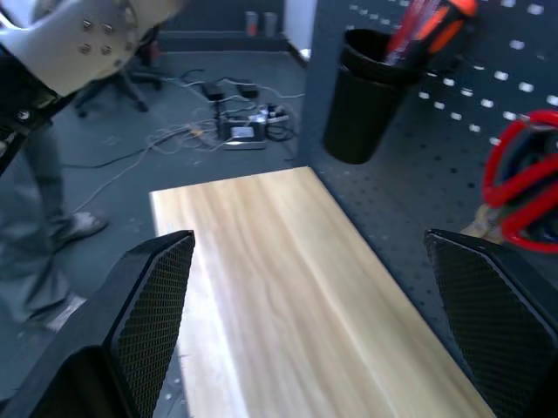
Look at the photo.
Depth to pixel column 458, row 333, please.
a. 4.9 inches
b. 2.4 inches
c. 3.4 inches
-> c.
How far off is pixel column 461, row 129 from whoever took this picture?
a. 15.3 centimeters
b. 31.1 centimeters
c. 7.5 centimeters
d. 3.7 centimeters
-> b.
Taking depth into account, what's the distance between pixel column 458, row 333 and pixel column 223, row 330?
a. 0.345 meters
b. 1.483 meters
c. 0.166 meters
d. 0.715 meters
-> a.
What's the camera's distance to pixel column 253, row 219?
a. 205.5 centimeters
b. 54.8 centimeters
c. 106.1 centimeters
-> b.
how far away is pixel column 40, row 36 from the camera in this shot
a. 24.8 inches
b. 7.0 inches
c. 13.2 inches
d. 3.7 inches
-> b.
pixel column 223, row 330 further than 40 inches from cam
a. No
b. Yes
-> a.
